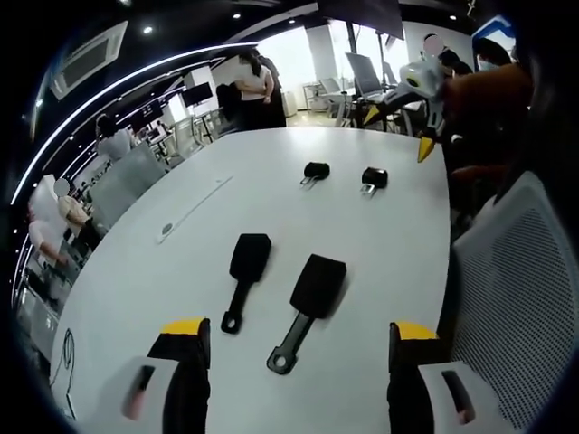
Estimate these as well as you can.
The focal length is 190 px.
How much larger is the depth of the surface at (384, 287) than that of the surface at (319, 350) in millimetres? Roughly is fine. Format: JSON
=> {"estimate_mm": 36}
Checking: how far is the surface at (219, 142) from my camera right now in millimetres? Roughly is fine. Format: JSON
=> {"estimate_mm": 877}
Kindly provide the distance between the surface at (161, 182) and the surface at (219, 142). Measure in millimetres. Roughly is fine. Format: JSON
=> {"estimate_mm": 369}
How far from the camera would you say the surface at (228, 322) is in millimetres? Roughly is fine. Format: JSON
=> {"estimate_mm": 225}
